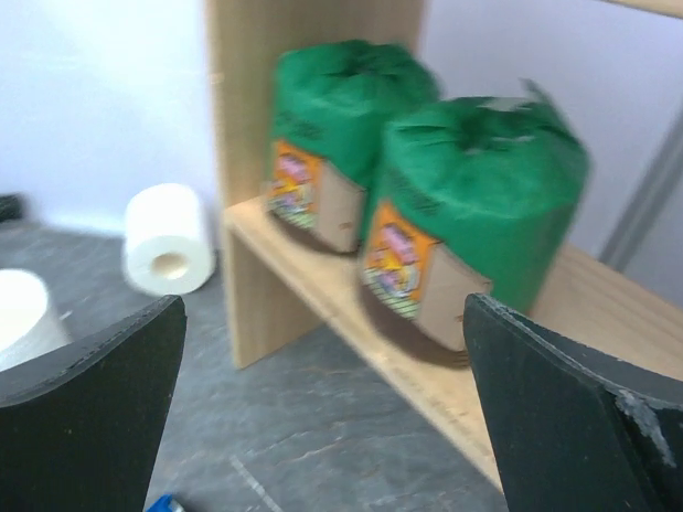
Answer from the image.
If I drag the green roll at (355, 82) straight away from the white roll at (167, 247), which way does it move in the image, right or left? Right
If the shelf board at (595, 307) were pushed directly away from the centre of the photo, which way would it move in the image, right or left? Right
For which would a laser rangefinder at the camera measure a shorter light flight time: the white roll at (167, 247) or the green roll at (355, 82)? The green roll
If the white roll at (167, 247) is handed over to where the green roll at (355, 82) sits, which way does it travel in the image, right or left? Right
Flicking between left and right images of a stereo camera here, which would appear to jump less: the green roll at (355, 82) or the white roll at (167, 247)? The white roll
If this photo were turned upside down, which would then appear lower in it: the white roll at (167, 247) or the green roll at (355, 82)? The green roll
